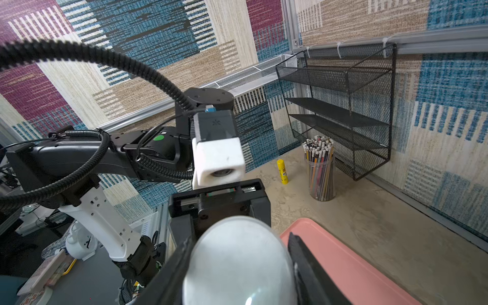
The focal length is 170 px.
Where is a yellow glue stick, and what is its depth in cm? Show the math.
Position in the image: (280, 162)
Edges: (279, 159), (285, 184)
Size in the image = √((285 − 279)² + (184 − 159)²) = 26 px
Actual size ≈ 10.2 cm
Distance from the camera = focal length × actual size / size in the image = 170 × 10.2 / 26 = 66.7 cm
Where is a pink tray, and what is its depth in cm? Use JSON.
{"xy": [363, 284], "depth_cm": 36.6}
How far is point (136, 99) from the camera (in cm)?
62.1
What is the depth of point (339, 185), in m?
0.586
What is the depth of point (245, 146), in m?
0.827
